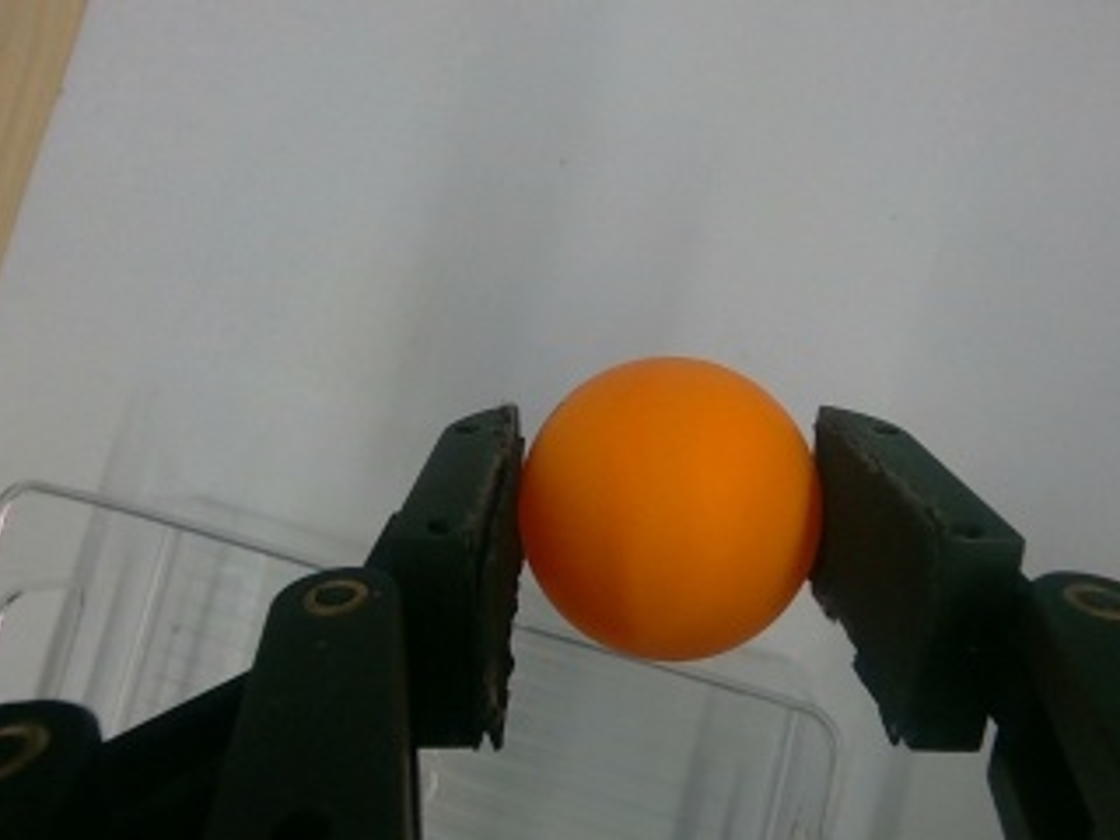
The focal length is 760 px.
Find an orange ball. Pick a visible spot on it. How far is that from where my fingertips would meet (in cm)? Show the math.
Where the fingertips would meet: at (666, 470), depth ~ 11.4 cm
Orange ball: at (670, 477), depth ~ 7.7 cm
Ahead = object depth - fingertip depth = 7.7 - 11.4 = -3.7 cm
Right of the fingertips ~ -0.3 cm
Down from the fingertips ~ -0.2 cm
Straight-line distance = sqrt(ahead**2 + right**2 + down**2) = sqrt((-3.7)**2 + (-0.3)**2 + (-0.2)**2) = 3.7 cm
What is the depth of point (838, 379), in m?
0.271
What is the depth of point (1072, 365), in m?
0.257
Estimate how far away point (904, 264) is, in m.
0.271
